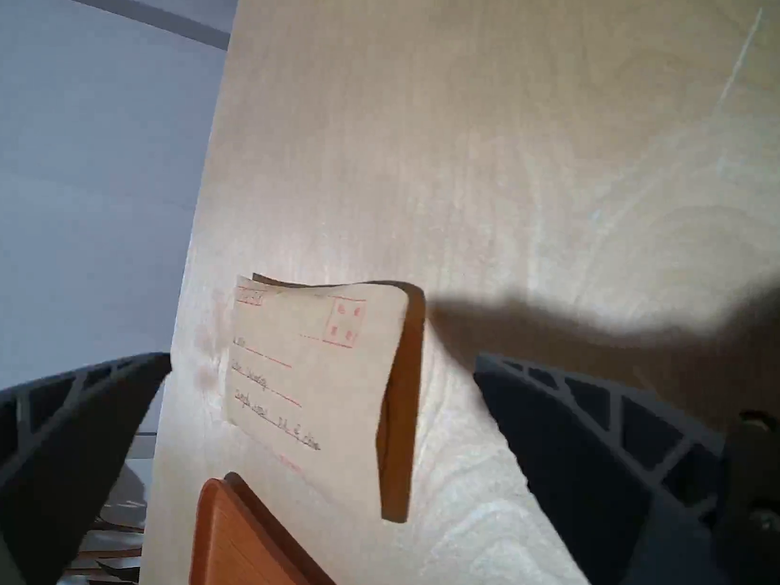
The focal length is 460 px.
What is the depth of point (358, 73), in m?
0.25
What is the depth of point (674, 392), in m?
0.10
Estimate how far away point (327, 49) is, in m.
0.29
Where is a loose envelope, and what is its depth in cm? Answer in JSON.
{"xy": [310, 369], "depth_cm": 19.9}
